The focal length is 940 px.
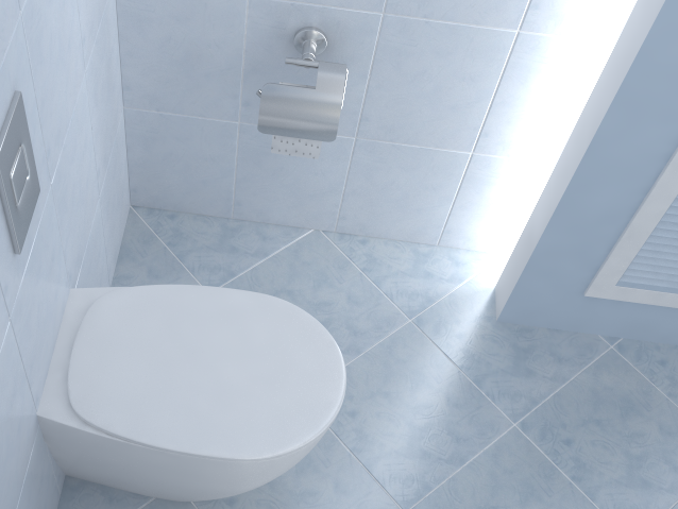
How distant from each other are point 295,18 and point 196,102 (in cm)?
31

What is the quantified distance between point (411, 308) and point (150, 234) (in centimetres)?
65

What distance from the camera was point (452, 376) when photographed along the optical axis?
213cm

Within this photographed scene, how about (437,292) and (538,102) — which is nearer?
(538,102)

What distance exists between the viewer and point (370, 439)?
6.58 feet

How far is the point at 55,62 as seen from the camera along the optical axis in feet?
4.57

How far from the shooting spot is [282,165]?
2139mm

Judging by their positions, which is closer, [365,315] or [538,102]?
[538,102]

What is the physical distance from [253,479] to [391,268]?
806 mm

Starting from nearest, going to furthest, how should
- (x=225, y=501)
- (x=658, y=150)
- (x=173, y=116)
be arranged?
(x=658, y=150) → (x=225, y=501) → (x=173, y=116)

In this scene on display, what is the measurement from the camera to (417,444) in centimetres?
201

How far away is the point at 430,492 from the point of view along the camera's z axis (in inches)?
76.9

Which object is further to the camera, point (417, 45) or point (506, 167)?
point (506, 167)

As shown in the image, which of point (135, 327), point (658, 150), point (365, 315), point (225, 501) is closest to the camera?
point (135, 327)

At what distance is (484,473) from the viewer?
2.00 m

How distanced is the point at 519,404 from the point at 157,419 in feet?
2.95

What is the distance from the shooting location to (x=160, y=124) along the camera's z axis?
6.74 feet

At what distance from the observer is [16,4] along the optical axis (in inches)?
45.8

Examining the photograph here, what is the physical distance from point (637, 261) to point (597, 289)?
12cm

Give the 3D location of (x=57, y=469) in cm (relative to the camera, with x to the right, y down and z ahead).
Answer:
(-54, 42, 177)

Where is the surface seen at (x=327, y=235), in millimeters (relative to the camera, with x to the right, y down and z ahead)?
(-28, -46, 2315)

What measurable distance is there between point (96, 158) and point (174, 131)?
32cm

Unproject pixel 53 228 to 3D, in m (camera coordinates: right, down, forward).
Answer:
(-0.46, -0.04, 1.50)
